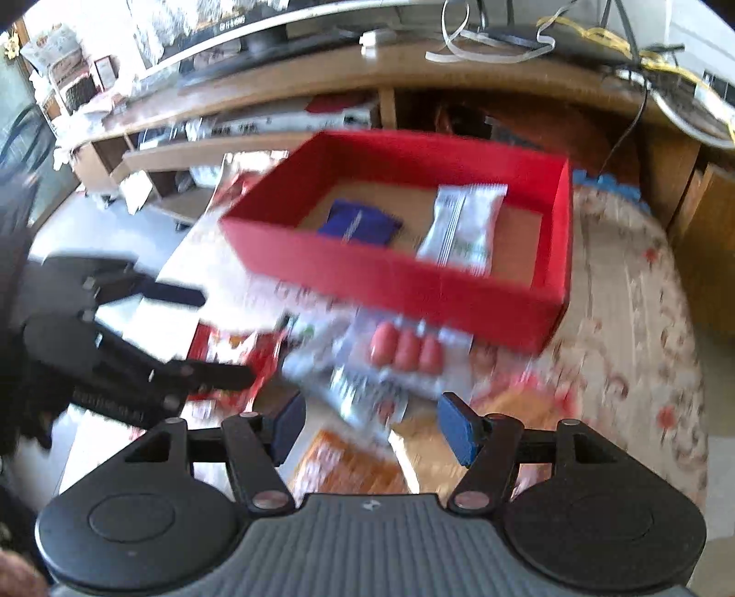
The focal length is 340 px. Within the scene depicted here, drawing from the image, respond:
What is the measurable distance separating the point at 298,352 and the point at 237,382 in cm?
6.2

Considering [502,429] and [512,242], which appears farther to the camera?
[512,242]

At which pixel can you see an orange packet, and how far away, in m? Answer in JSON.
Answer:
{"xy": [348, 464], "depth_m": 0.204}

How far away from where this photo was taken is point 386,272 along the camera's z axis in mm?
231

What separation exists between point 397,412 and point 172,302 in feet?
0.564

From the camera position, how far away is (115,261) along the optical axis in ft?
0.622

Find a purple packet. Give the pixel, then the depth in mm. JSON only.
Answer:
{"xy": [361, 223], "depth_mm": 325}

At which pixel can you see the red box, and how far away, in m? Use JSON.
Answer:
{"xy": [414, 293], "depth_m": 0.237}

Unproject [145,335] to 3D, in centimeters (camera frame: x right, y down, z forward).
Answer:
(-23.6, 1.7, 30.4)

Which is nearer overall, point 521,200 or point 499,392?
point 499,392

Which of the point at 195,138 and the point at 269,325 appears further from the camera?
the point at 195,138

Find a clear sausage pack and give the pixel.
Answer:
[405, 351]

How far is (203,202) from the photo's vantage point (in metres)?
0.715

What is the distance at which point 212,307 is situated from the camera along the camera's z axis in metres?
0.311

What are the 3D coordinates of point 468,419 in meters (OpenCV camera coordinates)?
(0.030, 0.031, 0.099)

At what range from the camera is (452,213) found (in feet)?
0.957

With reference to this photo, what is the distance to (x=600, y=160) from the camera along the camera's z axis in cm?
35.8

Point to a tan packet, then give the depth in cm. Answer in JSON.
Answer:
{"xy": [422, 453], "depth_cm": 19.9}

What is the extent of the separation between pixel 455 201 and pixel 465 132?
0.190 m

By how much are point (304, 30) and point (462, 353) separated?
0.829m

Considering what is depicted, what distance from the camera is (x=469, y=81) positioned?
0.939ft

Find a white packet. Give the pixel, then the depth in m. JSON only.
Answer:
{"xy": [463, 225], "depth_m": 0.283}

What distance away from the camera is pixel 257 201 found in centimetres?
30.8
